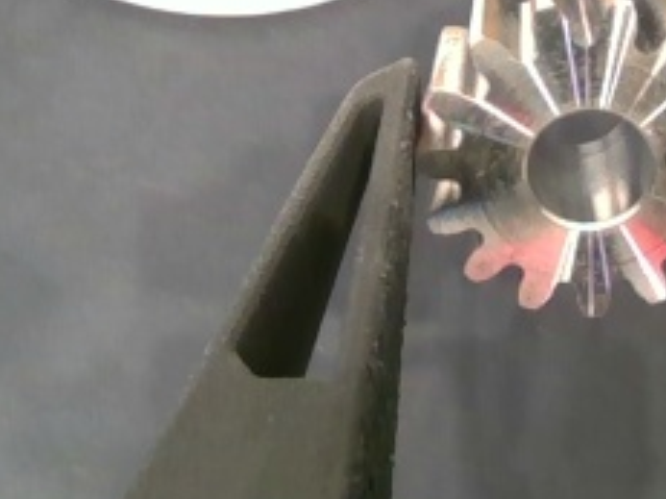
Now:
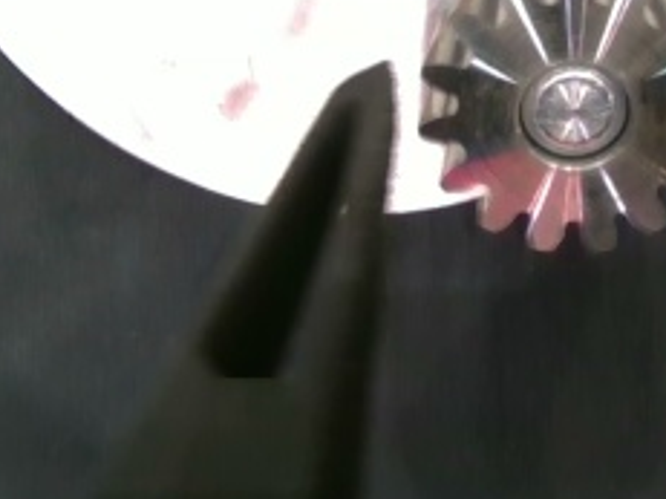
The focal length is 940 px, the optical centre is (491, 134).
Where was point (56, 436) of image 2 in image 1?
[11, 272]
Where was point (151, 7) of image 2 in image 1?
out of view
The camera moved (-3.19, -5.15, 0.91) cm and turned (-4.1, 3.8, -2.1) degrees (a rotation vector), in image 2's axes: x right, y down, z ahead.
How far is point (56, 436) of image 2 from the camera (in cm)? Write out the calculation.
In image 1: (11, 272)
Lens distortion: small
Without the rotation = (11, 272) rotated by (4.1, -3.8, 2.1) degrees = (-70, 188)
Disparity in y = 188 - 436 = -248 px
Pixels from centre = 188 - 134 = 54 px
Depth = (focal length * move down - pixels from centre * move ahead) / disparity = (940 * (-5.15) - 54 * 0.91) / (-248) = (-4841 - 49.14) / (-248) = -4890.14 / (-248) = 19.7 cm
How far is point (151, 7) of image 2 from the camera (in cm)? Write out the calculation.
In image 1: out of view, so can't triangulate
Depth ~ 15.2 cm
